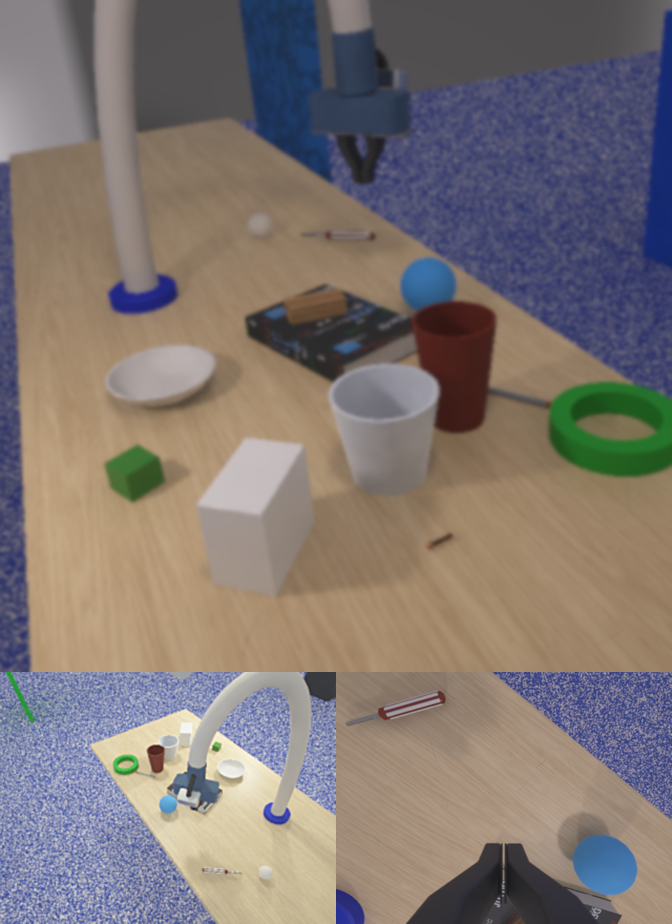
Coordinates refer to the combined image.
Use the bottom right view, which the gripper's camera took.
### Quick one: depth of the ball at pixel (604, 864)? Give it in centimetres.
Around 19.0 cm

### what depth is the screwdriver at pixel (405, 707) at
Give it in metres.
Around 0.202 m

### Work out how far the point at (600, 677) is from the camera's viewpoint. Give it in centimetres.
Around 78.4 cm

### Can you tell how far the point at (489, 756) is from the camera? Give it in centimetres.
Around 22.6 cm

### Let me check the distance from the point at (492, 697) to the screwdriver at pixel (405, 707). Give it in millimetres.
Around 97 mm

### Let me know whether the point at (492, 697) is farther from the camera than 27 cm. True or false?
False

